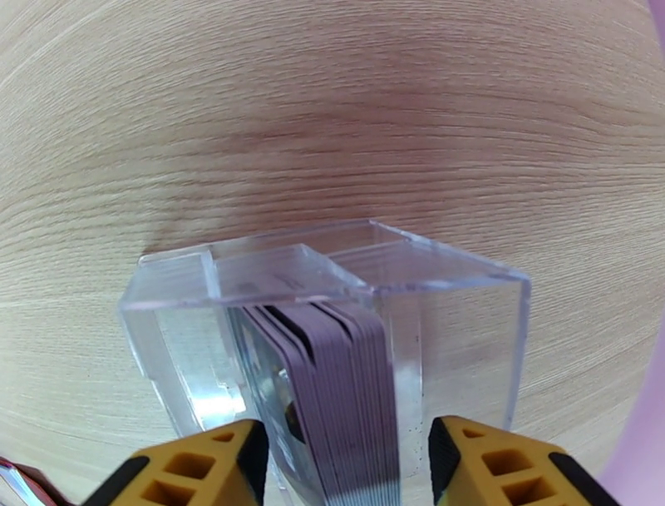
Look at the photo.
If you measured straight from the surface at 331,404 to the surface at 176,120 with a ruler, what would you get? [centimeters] About 11 centimeters apart.
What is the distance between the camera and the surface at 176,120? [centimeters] The surface at 176,120 sits about 11 centimeters away.
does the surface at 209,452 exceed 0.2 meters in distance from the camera No.
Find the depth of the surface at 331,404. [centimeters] It's 7 centimeters away.
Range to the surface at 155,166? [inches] 4 inches, roughly.
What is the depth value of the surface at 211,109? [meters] Estimated at 0.11 meters.
